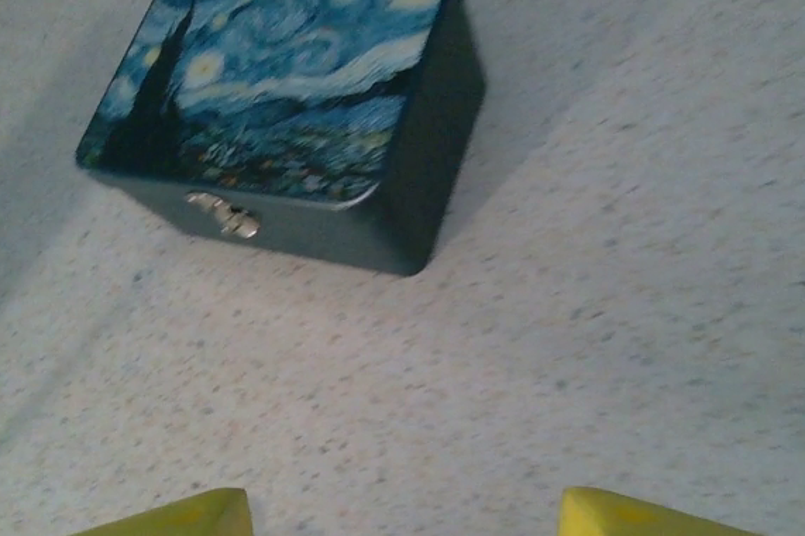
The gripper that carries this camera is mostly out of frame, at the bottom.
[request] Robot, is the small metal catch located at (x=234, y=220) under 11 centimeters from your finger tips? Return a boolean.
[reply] false
